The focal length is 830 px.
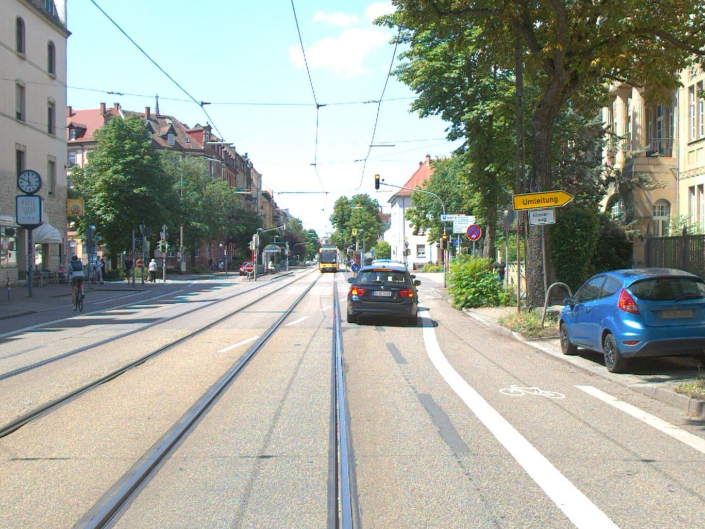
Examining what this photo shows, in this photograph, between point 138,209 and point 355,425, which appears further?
point 138,209

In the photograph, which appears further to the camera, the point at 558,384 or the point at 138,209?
the point at 138,209

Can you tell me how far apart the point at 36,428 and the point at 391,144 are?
47059mm

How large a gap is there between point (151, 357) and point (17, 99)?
3637cm

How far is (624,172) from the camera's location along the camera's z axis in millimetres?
37280

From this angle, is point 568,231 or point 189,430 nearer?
point 189,430

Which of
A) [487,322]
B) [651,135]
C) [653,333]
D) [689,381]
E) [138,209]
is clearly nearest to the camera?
[689,381]

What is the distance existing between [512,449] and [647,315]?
584 centimetres

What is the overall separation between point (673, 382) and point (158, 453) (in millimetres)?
6951

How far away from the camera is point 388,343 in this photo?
51.2 feet

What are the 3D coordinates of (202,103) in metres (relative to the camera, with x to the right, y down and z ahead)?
(-3.94, -4.02, 21.93)

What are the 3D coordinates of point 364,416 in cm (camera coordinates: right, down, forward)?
(12, 144, 831)

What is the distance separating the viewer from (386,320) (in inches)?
856

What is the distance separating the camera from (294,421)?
8.06 m

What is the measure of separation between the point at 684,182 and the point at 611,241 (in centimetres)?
380

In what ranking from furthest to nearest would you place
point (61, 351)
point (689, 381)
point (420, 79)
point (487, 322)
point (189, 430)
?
point (420, 79) → point (487, 322) → point (61, 351) → point (689, 381) → point (189, 430)

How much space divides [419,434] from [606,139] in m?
35.5

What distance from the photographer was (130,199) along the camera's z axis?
232ft

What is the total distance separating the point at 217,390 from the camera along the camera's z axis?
9933mm

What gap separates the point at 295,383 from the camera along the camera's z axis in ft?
34.3

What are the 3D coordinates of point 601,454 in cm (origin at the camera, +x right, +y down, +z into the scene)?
(204, 148, 679)

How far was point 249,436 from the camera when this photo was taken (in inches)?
287

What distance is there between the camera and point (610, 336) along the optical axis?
41.5ft
